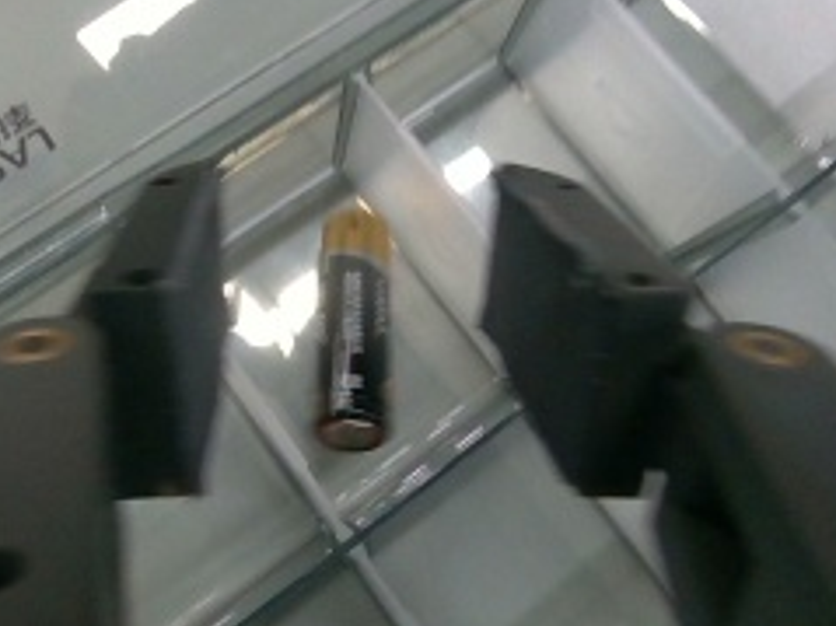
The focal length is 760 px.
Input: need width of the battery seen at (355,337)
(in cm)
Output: 1.3cm
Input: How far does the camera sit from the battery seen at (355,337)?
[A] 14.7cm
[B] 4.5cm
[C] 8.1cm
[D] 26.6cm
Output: A
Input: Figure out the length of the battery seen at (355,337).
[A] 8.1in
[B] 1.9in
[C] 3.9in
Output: B
